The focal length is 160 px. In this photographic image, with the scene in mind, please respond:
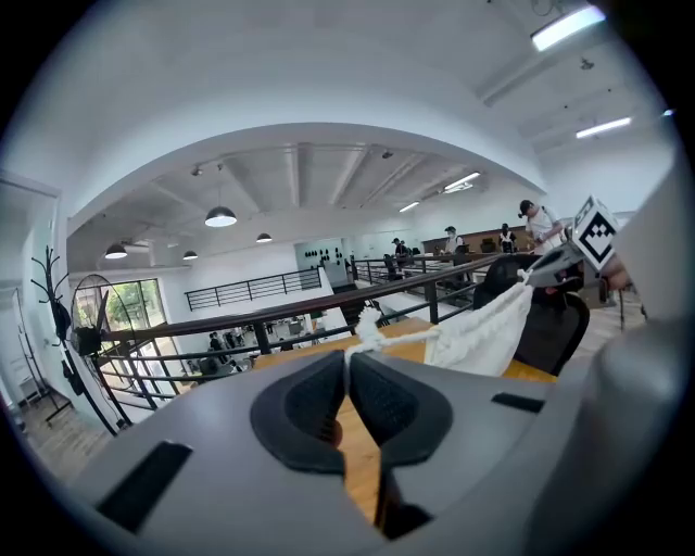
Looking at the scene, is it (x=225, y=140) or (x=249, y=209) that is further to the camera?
(x=249, y=209)

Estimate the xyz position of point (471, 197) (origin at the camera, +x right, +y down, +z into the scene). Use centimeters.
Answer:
(394.6, -237.0, 412.4)

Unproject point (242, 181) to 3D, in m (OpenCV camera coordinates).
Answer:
(-2.556, -2.265, 3.392)

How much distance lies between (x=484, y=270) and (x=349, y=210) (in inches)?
211.13

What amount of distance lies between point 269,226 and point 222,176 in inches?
109.23

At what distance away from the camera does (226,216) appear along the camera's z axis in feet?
6.75

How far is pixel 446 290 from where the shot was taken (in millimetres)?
2732

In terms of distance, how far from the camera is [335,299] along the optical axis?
1.00 m

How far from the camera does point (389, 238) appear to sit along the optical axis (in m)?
6.79

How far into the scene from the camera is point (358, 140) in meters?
1.10

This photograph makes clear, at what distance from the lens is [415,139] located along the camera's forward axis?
111.6 cm

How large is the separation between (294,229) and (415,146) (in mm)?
5299

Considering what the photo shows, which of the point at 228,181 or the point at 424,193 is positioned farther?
the point at 424,193

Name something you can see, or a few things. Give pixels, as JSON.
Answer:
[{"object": "knotted drawstring", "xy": [369, 326]}]

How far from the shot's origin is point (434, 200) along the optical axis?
5353mm

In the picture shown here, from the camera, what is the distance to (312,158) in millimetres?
3330

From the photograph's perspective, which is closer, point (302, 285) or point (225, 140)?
point (225, 140)

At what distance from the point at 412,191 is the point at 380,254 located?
2.79m
